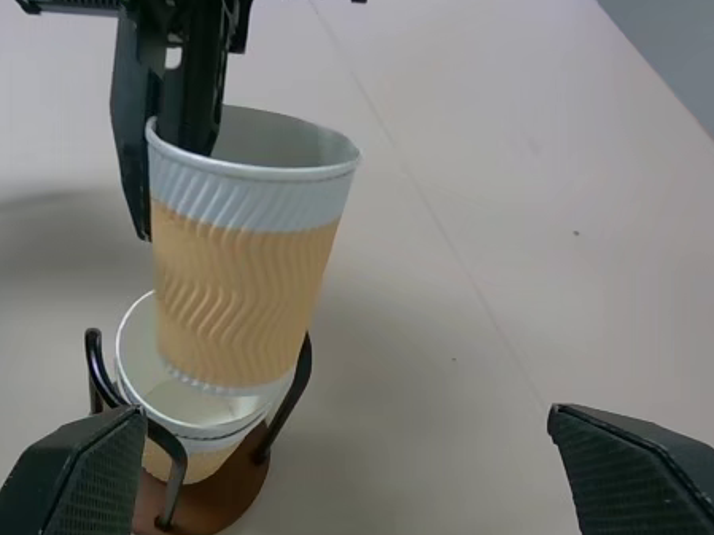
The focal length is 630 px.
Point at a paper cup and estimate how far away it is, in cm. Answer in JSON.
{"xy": [245, 217], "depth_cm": 18.1}
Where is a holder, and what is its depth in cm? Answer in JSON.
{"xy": [217, 502], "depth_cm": 33.3}
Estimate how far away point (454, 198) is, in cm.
50.9
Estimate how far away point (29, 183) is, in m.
0.42
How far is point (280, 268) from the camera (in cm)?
19.7
